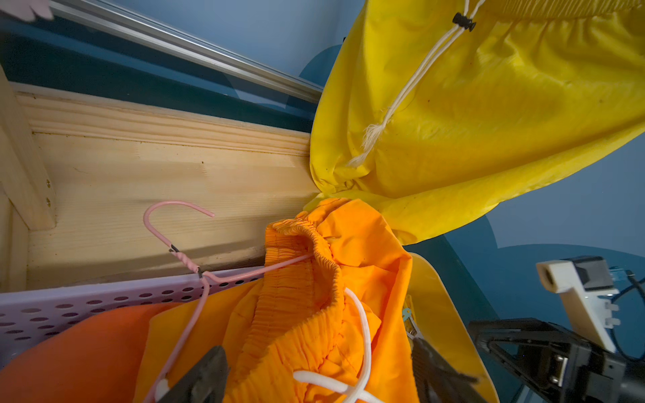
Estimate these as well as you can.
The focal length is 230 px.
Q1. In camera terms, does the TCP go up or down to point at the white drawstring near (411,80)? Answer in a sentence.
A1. I'd say up.

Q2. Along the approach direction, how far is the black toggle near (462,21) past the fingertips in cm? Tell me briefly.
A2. Still 24.2 cm.

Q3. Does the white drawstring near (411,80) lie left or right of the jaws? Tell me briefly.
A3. Right, judging by the image.

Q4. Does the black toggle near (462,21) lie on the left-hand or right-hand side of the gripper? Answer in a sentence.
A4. For the black toggle near (462,21), it's right.

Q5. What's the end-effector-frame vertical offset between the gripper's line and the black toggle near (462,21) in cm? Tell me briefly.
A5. Approximately 15.5 cm up.

